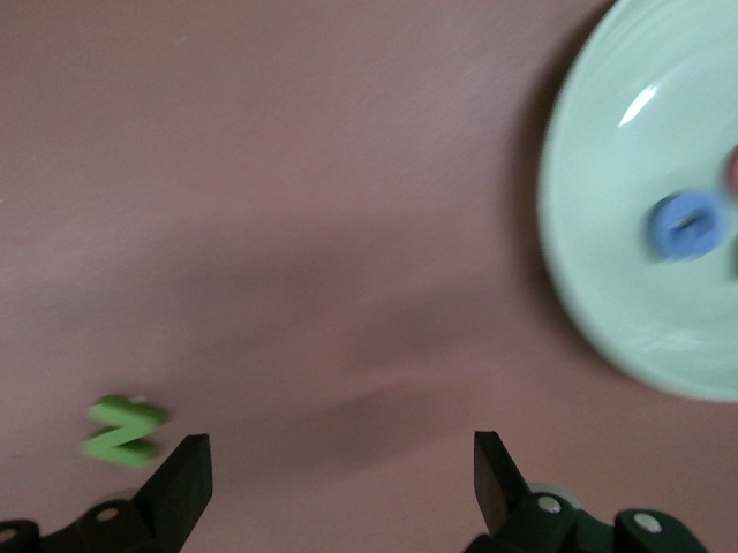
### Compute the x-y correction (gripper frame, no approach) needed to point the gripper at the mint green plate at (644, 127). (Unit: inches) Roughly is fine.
right: 5 inches / up: 5 inches

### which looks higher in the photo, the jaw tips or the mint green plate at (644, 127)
the mint green plate at (644, 127)

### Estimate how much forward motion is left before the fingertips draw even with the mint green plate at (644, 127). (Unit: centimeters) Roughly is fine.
5 centimeters

